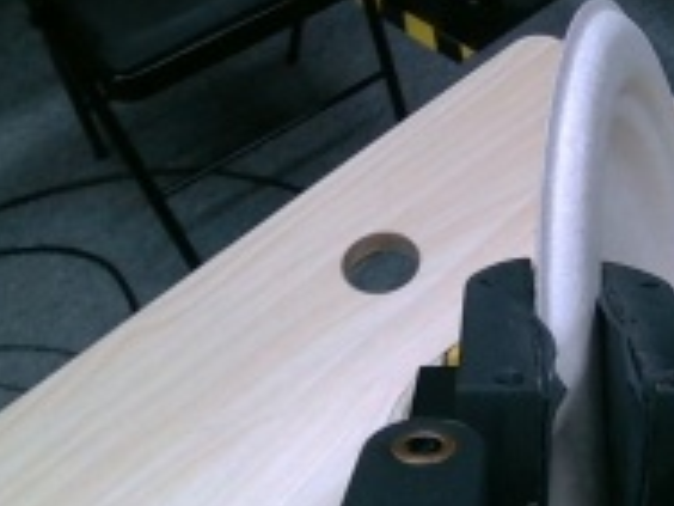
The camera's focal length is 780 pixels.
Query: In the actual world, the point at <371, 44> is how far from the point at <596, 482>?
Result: about 1734 mm
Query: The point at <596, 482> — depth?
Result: about 86 mm
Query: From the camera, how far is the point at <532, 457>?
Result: about 76 mm
